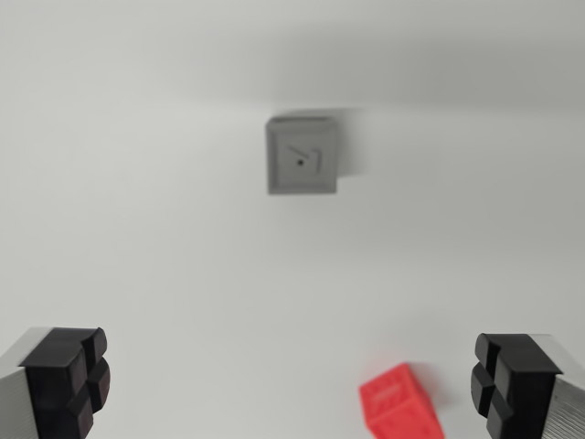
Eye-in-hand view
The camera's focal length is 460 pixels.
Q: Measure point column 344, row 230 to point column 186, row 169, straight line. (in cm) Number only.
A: 15.1
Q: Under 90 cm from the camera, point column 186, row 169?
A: Yes
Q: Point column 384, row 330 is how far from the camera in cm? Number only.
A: 44.9
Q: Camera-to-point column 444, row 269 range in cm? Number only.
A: 43.0
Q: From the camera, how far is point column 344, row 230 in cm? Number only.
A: 42.1
